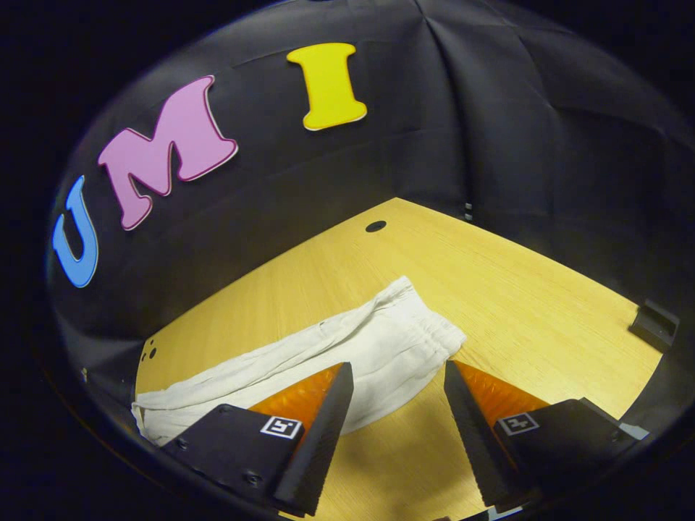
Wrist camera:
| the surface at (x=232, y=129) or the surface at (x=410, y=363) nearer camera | the surface at (x=410, y=363) |
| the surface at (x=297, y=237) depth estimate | 24.0 inches |
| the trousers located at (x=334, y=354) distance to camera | 10.2 inches |
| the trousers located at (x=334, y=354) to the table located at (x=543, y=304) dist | 10.3 inches |
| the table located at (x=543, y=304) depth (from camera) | 7.6 inches |
